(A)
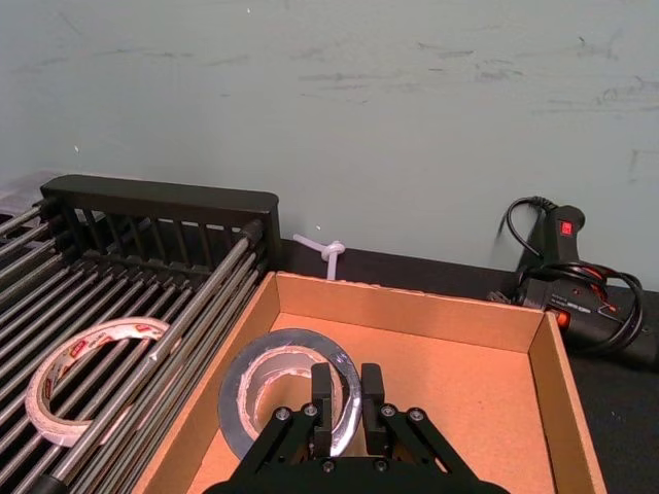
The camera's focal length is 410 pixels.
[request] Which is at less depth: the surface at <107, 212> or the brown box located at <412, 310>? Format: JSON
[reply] {"value": "brown box located at <412, 310>"}
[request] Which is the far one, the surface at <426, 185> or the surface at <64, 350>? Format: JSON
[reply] {"value": "surface at <426, 185>"}
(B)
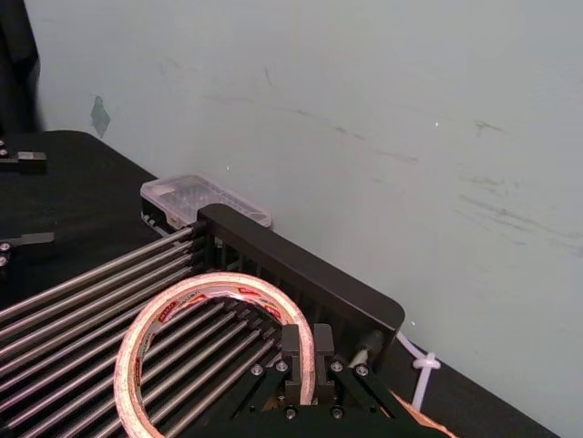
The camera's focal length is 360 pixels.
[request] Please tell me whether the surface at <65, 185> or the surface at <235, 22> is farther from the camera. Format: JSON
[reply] {"value": "surface at <65, 185>"}
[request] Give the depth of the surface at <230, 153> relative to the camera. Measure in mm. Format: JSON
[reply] {"value_mm": 464}
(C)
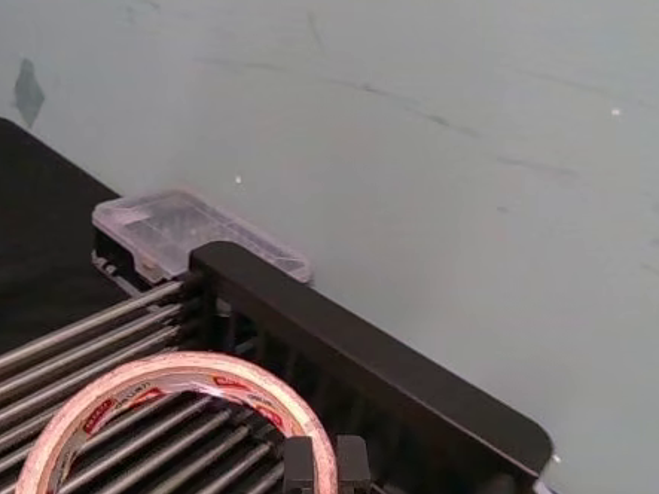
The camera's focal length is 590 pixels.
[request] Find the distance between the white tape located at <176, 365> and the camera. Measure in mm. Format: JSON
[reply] {"value_mm": 190}
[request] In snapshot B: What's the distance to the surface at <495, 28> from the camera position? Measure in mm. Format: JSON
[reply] {"value_mm": 250}
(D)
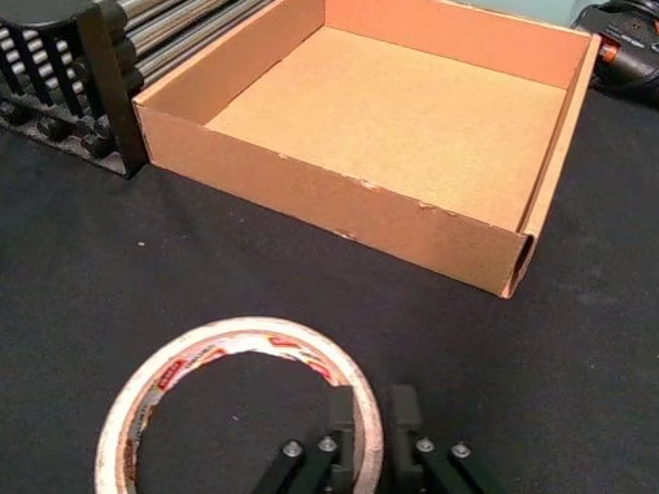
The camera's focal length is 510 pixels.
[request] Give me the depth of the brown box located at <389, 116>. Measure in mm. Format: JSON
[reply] {"value_mm": 311}
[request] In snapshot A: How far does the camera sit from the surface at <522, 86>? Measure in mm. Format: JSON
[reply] {"value_mm": 295}
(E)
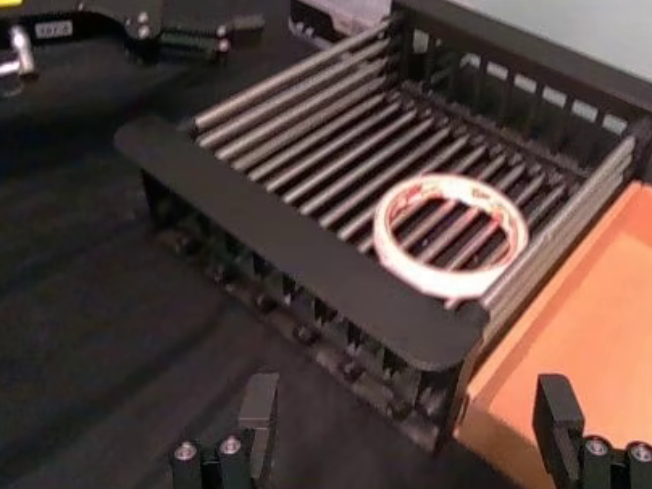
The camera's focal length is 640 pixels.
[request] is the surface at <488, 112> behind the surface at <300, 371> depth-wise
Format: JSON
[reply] {"value": true}
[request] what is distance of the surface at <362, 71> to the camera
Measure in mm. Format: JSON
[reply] {"value_mm": 459}
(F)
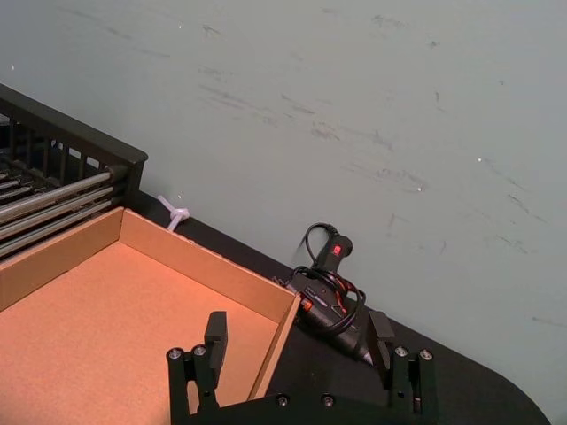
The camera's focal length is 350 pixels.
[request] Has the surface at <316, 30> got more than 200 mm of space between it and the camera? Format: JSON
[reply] {"value": true}
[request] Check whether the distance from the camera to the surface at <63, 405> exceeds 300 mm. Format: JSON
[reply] {"value": false}
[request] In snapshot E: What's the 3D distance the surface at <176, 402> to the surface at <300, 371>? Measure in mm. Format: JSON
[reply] {"value_mm": 62}
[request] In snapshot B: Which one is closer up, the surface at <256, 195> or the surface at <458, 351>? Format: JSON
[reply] {"value": "surface at <458, 351>"}
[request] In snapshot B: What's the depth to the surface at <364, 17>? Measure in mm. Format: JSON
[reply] {"value_mm": 304}
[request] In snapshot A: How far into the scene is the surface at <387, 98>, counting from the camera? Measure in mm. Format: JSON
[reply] {"value_mm": 327}
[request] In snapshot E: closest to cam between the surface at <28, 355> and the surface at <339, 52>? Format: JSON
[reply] {"value": "surface at <28, 355>"}
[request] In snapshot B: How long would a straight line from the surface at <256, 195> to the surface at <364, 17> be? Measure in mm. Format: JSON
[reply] {"value_mm": 235}
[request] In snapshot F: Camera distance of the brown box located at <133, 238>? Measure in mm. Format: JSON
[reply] {"value_mm": 353}
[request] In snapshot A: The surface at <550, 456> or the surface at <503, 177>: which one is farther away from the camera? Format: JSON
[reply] {"value": "surface at <503, 177>"}
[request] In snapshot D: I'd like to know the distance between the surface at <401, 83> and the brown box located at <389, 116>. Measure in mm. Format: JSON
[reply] {"value_mm": 40}
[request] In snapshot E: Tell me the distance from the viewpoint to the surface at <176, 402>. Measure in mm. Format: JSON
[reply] {"value_mm": 325}
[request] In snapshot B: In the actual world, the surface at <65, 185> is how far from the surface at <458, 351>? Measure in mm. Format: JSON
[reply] {"value_mm": 554}
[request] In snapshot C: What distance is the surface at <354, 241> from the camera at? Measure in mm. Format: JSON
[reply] {"value_mm": 402}
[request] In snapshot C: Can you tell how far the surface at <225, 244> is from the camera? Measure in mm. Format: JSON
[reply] {"value_mm": 347}
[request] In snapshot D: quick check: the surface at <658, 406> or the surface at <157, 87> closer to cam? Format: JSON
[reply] {"value": "surface at <658, 406>"}
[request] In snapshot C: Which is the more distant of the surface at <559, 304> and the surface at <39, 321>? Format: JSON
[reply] {"value": "surface at <39, 321>"}
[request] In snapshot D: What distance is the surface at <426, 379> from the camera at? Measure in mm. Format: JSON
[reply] {"value_mm": 193}
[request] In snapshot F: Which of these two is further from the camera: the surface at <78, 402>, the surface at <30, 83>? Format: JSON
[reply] {"value": "surface at <30, 83>"}
